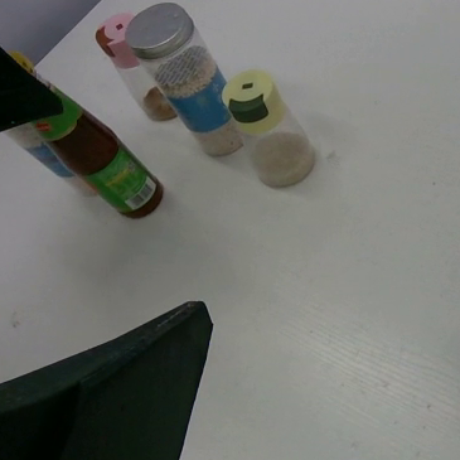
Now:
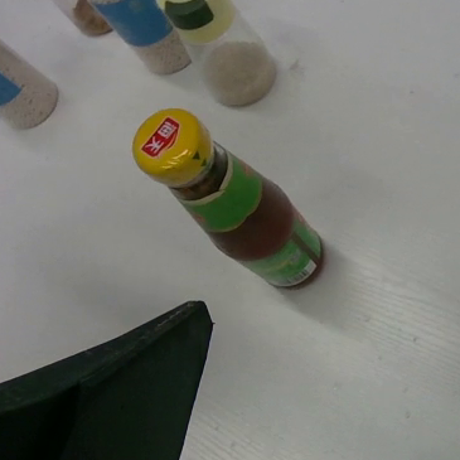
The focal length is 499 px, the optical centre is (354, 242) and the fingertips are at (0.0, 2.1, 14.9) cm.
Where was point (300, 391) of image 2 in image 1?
[319, 450]
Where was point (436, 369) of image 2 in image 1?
[448, 437]
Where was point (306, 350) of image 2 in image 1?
[326, 412]
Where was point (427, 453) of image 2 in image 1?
out of view
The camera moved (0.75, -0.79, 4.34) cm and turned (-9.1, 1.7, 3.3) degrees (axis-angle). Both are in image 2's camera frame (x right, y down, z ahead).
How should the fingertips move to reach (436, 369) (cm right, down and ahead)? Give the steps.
In image 1: (448, 437)
Lens distortion: small
With the camera's turn undone = (448, 437) rotated by (9.1, -1.7, -3.3) degrees = (437, 345)
Disparity in y = 345 - 369 = -24 px
Pixels from centre = 345 - 242 = 103 px
Depth = (focal length * move down - pixels from centre * move ahead) / disparity = (499 * (-0.79) - 103 * 4.34) / (-24) = (-394.21 - 447.02) / (-24) = -841.23 / (-24) = 35.1 cm
Right of the camera = (x - centre x) * depth / focal length = (436 - 354) * 35.1 / 499 = 5.8 cm
Down from the camera = (y - centre y) * depth / focal length = (369 - 242) * 35.1 / 499 = 8.9 cm
Offset = (right, down, depth) - fingertips = (5.8, 8.9, 35.1) - (0.0, 2.1, 14.9) = (5.8, 6.8, 20.2) cm
Between the fingers? no
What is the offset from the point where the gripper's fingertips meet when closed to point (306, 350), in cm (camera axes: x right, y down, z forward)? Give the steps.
In image 1: (326, 412)
Lens distortion: small
With the camera's turn undone = (326, 412) rotated by (9.1, -1.7, -3.3) degrees = (320, 329)
Disparity in y = 329 - 350 = -21 px
Pixels from centre = 329 - 242 = 87 px
Depth = (focal length * move down - pixels from centre * move ahead) / disparity = (499 * (-0.79) - 87 * 4.34) / (-21) = (-394.21 - 377.58) / (-21) = -771.79 / (-21) = 36.8 cm
Right of the camera = (x - centre x) * depth / focal length = (306 - 354) * 36.8 / 499 = -3.5 cm
Down from the camera = (y - centre y) * depth / focal length = (350 - 242) * 36.8 / 499 = 8.0 cm
Offset = (right, down, depth) - fingertips = (-3.5, 8.0, 36.8) - (0.0, 2.1, 14.9) = (-3.5, 5.9, 21.9) cm
Between the fingers? no
